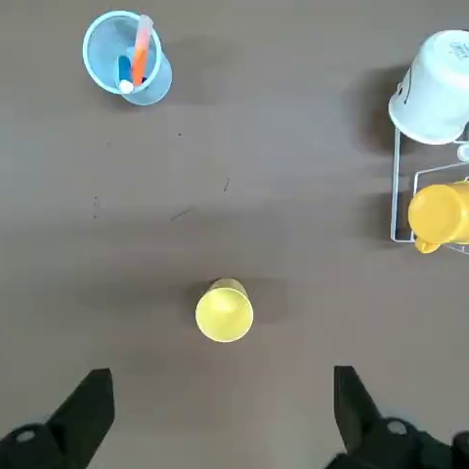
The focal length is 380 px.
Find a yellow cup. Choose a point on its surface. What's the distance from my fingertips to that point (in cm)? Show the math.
Where the fingertips would meet: at (226, 368), depth ≈ 15.6 cm
Yellow cup: at (225, 311), depth ≈ 51.7 cm
Ahead = object depth - fingertip depth = 51.7 - 15.6 = 36.1 cm
Right of the fingertips ≈ -2.2 cm
Down from the fingertips ≈ 4.8 cm
Total distance = √(ahead² + right² + down²) = √(36.1² + (-2.2)² + 4.8²) = 36.5 cm
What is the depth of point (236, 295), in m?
0.514
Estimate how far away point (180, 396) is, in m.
0.613
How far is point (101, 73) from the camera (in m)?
0.452
